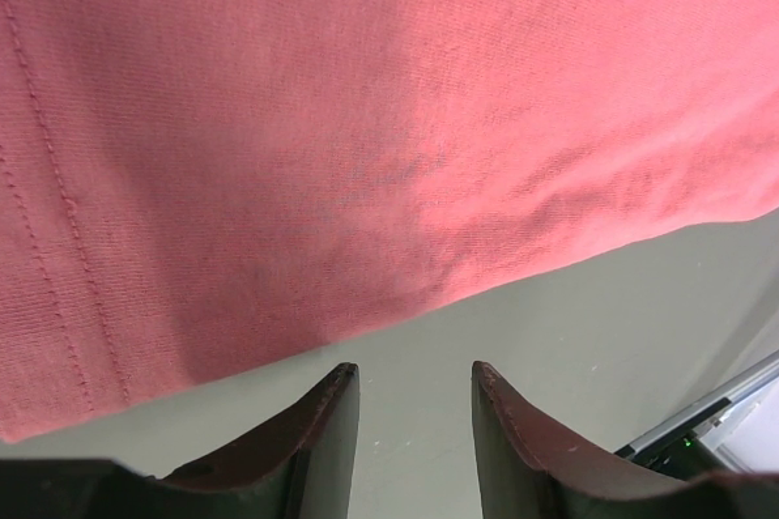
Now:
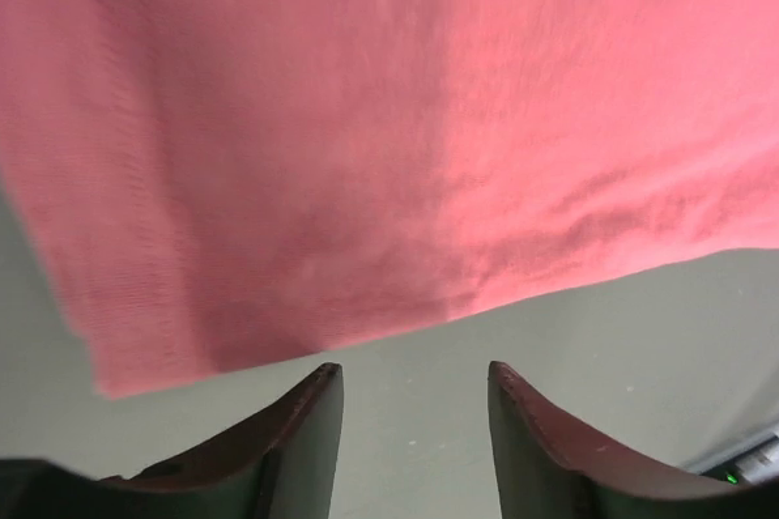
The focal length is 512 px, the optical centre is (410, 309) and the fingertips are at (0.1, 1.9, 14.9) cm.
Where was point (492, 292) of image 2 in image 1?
[456, 283]
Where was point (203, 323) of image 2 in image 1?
[122, 344]
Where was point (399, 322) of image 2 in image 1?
[357, 323]
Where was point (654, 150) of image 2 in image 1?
[620, 123]
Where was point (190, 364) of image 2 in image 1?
[108, 393]
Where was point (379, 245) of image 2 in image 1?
[328, 239]
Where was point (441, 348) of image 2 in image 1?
[403, 345]
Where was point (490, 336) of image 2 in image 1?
[455, 329]
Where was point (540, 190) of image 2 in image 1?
[503, 169]
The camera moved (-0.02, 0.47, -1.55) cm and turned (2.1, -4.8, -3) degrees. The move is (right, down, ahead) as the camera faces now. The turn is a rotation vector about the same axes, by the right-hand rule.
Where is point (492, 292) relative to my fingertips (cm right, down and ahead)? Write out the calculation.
Same point in image 1: (456, 283)
Lens distortion: small, but the point shifts too little to triangulate reliably
Depth ≈ 16.6 cm
Right of the camera = (x − centre x) × depth / focal length = (492 − 410) × 16.6 / 512 = 2.7 cm
Down from the camera = (y − centre y) × depth / focal length = (292 − 309) × 16.6 / 512 = -0.6 cm
Offset = (right, down, depth) − fingertips = (2.7, -0.6, 16.6) − (0.1, 1.9, 14.9) = (2.6, -2.5, 1.7) cm
Between the fingers? no
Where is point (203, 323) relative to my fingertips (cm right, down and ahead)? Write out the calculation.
Same point in image 1: (122, 344)
Lens distortion: small
With the camera's turn undone = (122, 344) rotated by (-2.1, 4.8, 3) degrees = (174, 348)
Shift in x = 174 − 203 = -29 px
Pixels from centre = 174 − 410 = -236 px
Depth = (focal length × move right − pixels from centre × move ahead) / shift = (512 × (-0.02) − (-236) × (-1.55)) / (-29) = (-10.24 − 365.8) / (-29) = -376.04 / (-29) = 13.0 cm
Right of the camera = (x − centre x) × depth / focal length = (203 − 410) × 13.0 / 512 = -5.3 cm
Down from the camera = (y − centre y) × depth / focal length = (323 − 309) × 13.0 / 512 = 0.4 cm
Offset = (right, down, depth) − fingertips = (-5.3, 0.4, 13.0) − (0.1, 1.9, 14.9) = (-5.4, -1.5, -1.9) cm
Between the fingers? no
